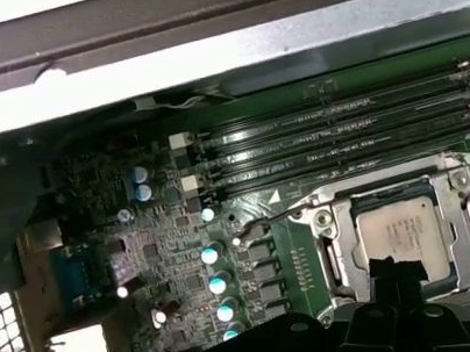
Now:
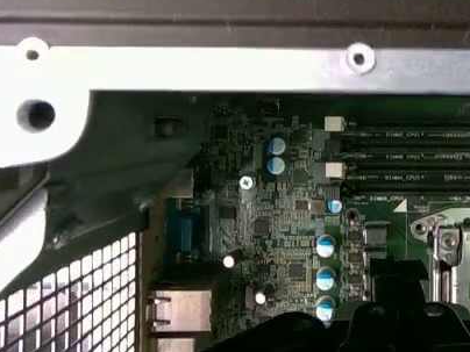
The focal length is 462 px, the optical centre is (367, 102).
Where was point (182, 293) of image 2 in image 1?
[73, 333]
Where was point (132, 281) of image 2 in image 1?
[15, 337]
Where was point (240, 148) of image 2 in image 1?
[111, 184]
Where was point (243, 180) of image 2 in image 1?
[121, 213]
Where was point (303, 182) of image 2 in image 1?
[177, 200]
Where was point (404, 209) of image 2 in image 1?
[277, 199]
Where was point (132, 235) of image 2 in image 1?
[3, 295]
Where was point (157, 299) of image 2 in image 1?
[53, 345]
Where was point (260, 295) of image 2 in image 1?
[159, 314]
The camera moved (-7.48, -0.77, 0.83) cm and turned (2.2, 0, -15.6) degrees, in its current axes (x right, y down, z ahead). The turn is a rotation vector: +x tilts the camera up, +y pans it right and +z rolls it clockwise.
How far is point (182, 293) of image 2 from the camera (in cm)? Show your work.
Same point in image 1: (73, 333)
Lens distortion: too large to triangulate
Depth by eye ≈ 18.4 cm
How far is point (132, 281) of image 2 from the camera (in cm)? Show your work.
Same point in image 1: (15, 337)
Lens distortion: too large to triangulate
Depth by eye ≈ 17.5 cm
